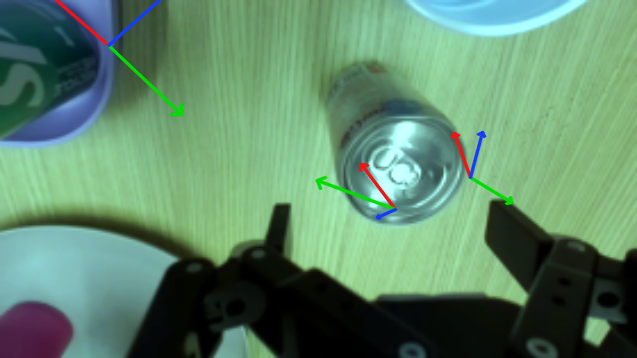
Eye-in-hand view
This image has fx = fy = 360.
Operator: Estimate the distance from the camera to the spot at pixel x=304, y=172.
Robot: 0.270 m
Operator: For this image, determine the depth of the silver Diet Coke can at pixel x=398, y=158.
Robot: 0.151 m
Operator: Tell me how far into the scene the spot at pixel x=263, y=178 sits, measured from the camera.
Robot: 0.271 m
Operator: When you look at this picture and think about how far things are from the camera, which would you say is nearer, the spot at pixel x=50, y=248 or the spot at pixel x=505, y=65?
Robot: the spot at pixel x=505, y=65
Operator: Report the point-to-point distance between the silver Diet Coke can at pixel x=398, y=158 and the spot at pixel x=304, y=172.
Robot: 0.127 m
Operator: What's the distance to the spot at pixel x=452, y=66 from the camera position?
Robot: 0.239 m
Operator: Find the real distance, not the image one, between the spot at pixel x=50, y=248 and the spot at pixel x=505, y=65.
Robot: 0.362 m
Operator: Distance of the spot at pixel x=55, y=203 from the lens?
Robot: 0.274 m
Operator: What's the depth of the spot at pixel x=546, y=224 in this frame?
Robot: 0.299 m
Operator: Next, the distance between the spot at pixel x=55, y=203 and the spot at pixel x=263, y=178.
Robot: 0.158 m
